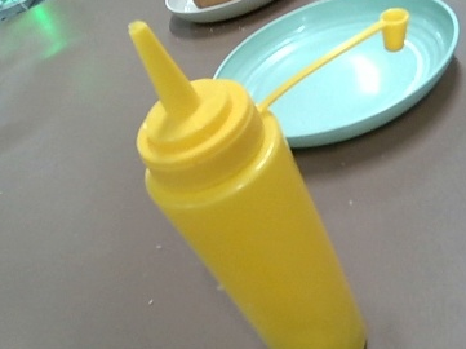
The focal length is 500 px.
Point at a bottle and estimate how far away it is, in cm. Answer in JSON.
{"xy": [225, 179], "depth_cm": 14.4}
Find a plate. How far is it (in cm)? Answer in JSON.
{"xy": [365, 88], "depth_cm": 38.0}
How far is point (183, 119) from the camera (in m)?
0.143
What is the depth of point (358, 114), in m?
0.359
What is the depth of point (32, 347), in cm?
32.7
